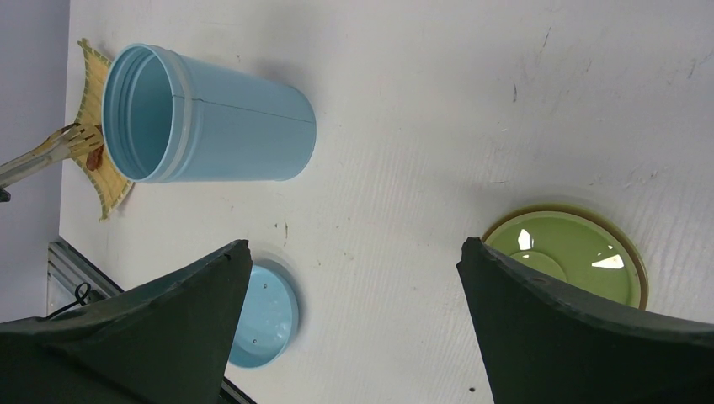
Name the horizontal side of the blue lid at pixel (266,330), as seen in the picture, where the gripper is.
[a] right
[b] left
a
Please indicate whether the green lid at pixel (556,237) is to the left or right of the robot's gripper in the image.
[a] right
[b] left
a
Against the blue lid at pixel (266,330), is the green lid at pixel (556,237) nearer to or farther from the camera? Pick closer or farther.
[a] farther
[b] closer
b
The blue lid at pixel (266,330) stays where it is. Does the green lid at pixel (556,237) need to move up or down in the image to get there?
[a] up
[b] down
b
